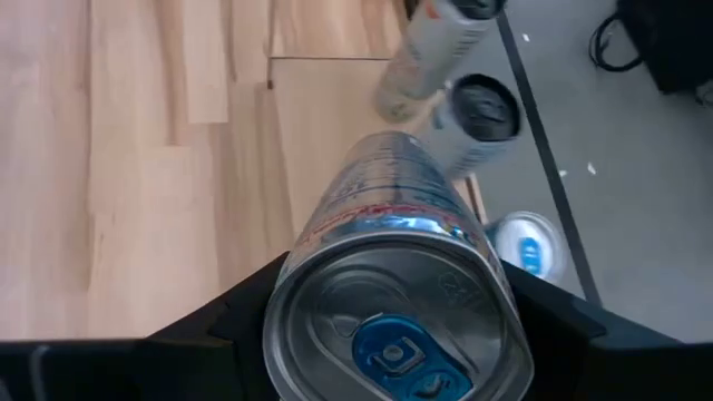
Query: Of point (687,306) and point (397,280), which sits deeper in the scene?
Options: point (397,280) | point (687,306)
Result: point (687,306)
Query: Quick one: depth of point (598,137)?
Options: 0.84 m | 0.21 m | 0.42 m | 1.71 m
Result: 1.71 m
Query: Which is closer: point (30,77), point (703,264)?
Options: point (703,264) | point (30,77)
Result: point (30,77)
